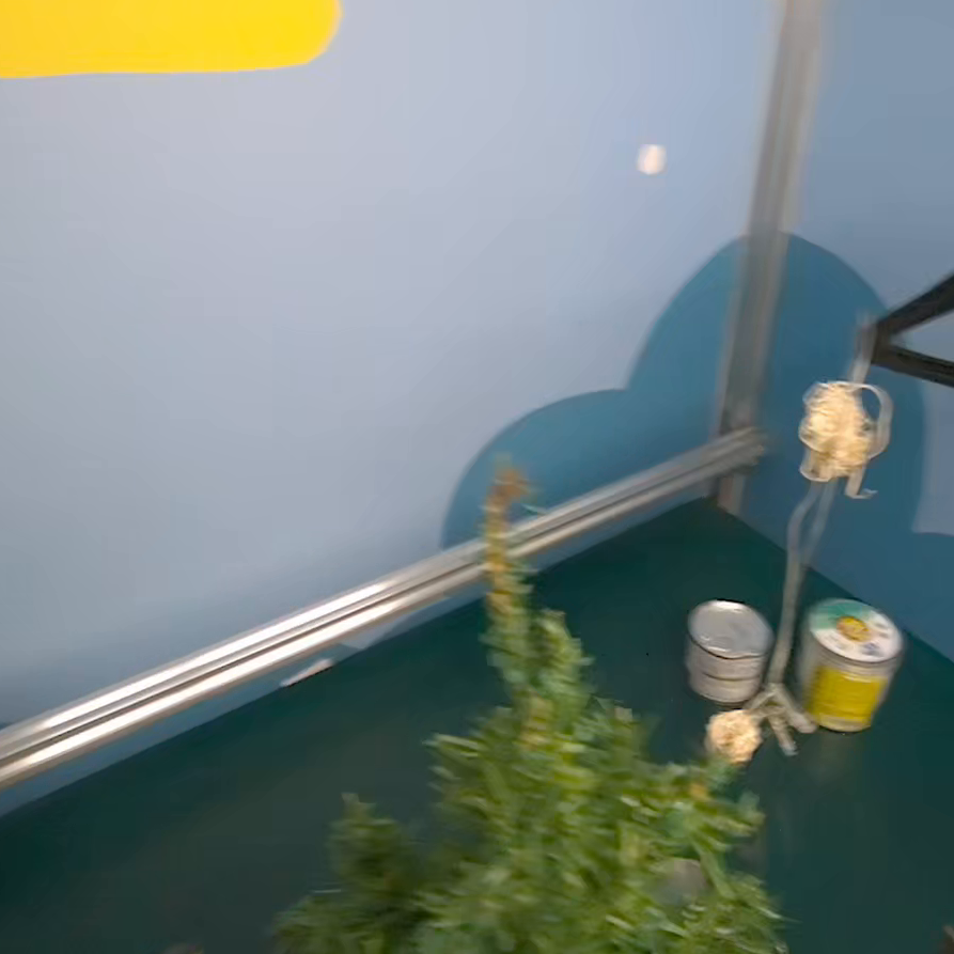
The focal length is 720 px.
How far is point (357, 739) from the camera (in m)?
0.63
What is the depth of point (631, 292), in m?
0.76
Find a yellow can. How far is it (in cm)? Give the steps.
Pixel: (847, 657)
Edge pixels: (823, 726), (864, 604)
Span in the image = √((864 − 823)² + (726 − 604)²) = 129 px
True span ≈ 11.2 cm
Distance = focal length × true span ÷ span in the image = 720 × 11.2 ÷ 129 = 62.5 cm
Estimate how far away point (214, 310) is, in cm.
52.6
